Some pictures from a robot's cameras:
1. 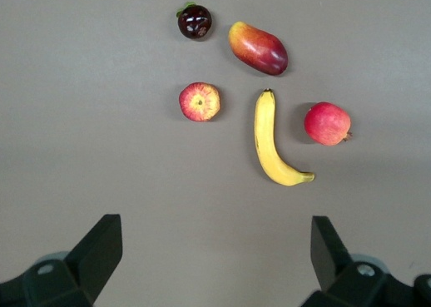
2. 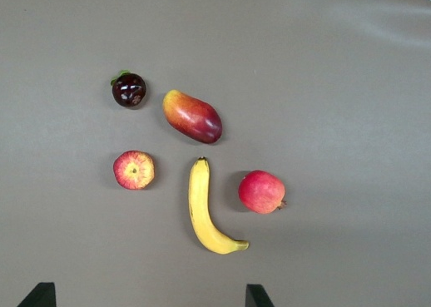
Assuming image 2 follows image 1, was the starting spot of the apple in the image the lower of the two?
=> no
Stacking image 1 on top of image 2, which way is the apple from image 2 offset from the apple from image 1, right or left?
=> left
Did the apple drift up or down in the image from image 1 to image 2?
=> down
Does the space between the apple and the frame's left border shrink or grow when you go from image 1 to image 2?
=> shrink
